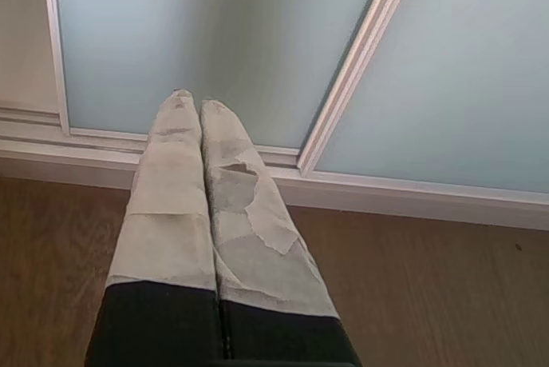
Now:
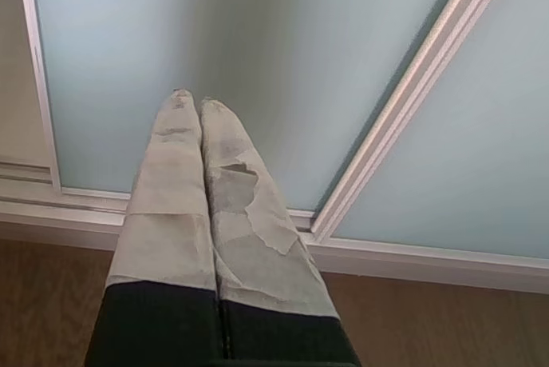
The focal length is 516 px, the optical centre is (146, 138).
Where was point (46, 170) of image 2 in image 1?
[56, 116]
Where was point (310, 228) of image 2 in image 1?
[295, 164]
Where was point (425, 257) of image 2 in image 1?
[401, 189]
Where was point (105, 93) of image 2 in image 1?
[111, 29]
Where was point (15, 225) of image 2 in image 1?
[27, 164]
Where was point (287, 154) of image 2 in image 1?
[273, 88]
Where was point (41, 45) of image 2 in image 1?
out of view
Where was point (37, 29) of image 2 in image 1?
out of view
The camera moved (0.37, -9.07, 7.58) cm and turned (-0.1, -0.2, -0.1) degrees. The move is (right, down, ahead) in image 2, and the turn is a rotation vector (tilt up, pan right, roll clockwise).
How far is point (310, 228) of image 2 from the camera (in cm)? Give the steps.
Match in image 1: (295, 164)
Lens distortion: small
Corrected for the turn = (295, 164) rotated by (0.1, 0.2, 0.1) degrees = (297, 163)
Disparity in y = 163 - 228 = -65 px
Pixels from centre = 163 - 138 = 25 px
Depth = (focal length · move down - pixels from centre · move ahead) / disparity = (516 · (-9.07) - 25 · 7.58) / (-65) = (-4680.12 - 189.5) / (-65) = -4869.62 / (-65) = 74.9 cm
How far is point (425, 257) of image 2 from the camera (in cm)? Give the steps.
Match in image 1: (401, 189)
Lens distortion: small
Corrected for the turn = (401, 189) rotated by (0.1, 0.2, 0.1) degrees = (403, 189)
Disparity in y = 189 - 257 = -68 px
Pixels from centre = 189 - 138 = 51 px
Depth = (focal length · move down - pixels from centre · move ahead) / disparity = (516 · (-9.07) - 51 · 7.58) / (-68) = (-4680.12 - 386.58) / (-68) = -5066.7 / (-68) = 74.5 cm
